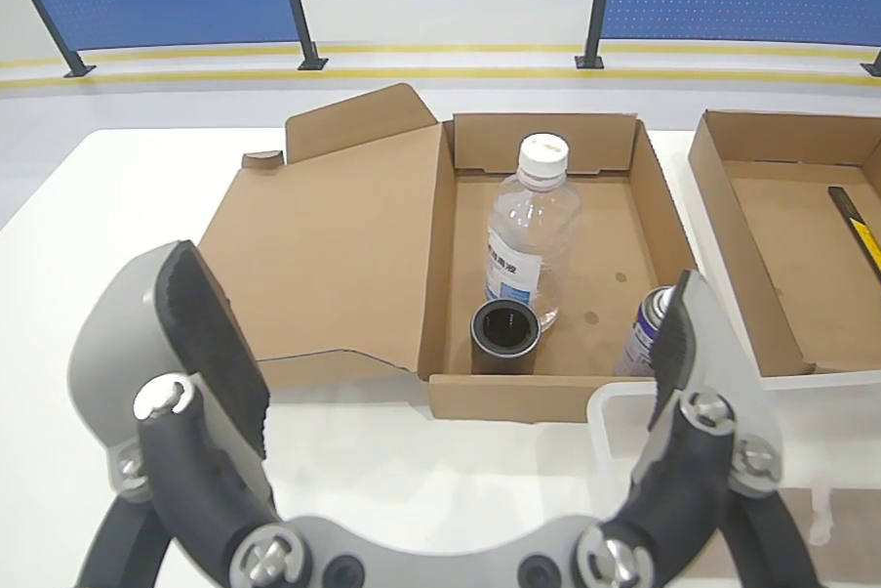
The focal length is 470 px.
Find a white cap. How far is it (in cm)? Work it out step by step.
Pixel: (543, 153)
Endpoints: (542, 134), (542, 189)
Size in the image = 189 − 134 = 55 px
Real size ≈ 3.5 cm
Distance = focal length × real size ÷ size in the image = 470 × 3.5 ÷ 55 = 29.9 cm
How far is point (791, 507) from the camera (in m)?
0.31
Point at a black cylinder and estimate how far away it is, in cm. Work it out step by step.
Pixel: (504, 333)
Endpoints: (505, 300), (505, 373)
Size in the image = 373 − 300 = 73 px
Real size ≈ 5.3 cm
Distance = focal length × real size ÷ size in the image = 470 × 5.3 ÷ 73 = 34.1 cm
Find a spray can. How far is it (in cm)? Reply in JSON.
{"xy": [634, 361], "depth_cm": 34.1}
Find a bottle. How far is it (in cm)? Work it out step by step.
Pixel: (535, 215)
Endpoints: (490, 219), (573, 238)
Size in the image = √((573 − 490)² + (238 − 219)²) = 85 px
Real size ≈ 5.8 cm
Distance = focal length × real size ÷ size in the image = 470 × 5.8 ÷ 85 = 32.1 cm
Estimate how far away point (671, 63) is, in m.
2.26
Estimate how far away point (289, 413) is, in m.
0.38
